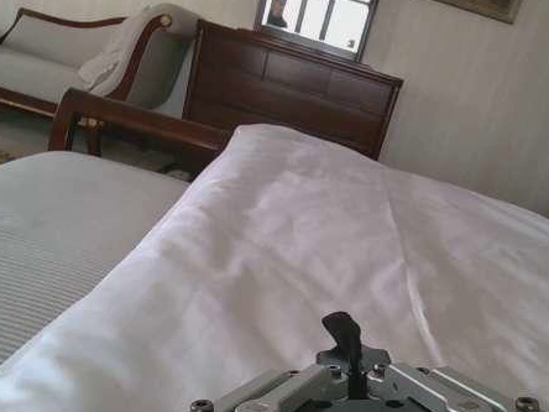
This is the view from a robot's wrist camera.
In camera coordinates, the spot at pixel x=336, y=97 has a depth of 2.78 m.
The spot at pixel x=193, y=84 is at a depth of 2.84 m.
The depth of the spot at pixel x=413, y=67 exceeds that of the spot at pixel x=11, y=399 by 2.87 m.
